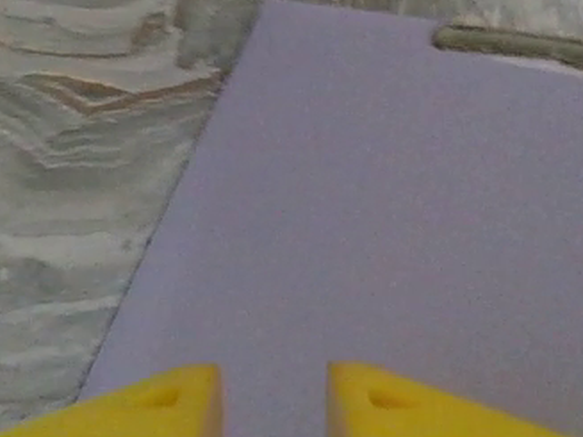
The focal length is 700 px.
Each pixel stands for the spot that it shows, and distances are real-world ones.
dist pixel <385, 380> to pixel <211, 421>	0.8 in
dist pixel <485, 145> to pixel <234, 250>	2.1 in
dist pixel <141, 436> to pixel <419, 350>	2.1 in
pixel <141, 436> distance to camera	2.9 in
